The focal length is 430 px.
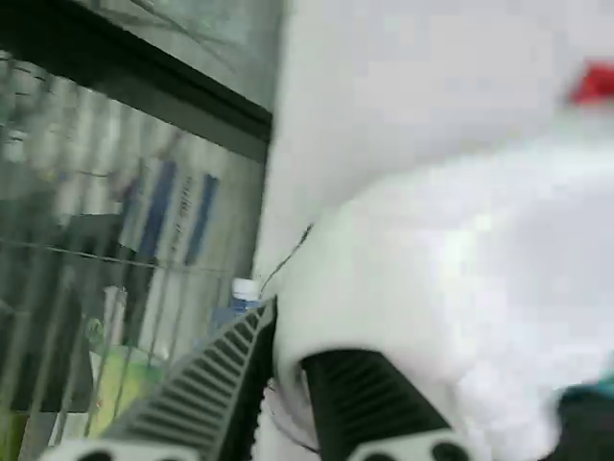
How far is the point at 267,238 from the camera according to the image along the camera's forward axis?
485mm

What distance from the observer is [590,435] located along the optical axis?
213 mm

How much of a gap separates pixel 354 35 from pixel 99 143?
288 millimetres

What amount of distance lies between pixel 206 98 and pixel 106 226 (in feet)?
0.566

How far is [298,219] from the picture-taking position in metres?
0.457

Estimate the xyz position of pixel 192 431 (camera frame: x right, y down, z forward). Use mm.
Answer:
(-21, 37, 81)

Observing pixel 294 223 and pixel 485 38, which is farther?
pixel 294 223

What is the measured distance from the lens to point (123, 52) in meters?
0.417

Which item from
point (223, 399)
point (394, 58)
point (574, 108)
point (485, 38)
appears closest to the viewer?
point (223, 399)

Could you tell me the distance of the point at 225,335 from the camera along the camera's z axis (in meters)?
0.108

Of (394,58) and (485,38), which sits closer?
(485,38)

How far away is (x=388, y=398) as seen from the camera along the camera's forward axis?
90 millimetres

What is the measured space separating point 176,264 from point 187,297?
0.133ft

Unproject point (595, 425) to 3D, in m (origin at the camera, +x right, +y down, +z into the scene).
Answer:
(0.142, 0.096, 0.213)

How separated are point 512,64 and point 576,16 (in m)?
0.049

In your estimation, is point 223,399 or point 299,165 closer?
point 223,399

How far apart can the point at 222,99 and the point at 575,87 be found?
33.9cm

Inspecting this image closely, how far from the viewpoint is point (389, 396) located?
91 mm

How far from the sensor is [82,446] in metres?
0.072

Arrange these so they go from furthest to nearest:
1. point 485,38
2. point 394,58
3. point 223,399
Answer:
1. point 394,58
2. point 485,38
3. point 223,399

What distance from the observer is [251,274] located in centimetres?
49.9

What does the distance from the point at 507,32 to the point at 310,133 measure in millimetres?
206

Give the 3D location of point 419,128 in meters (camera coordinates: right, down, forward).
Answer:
(0.096, -0.089, 0.374)
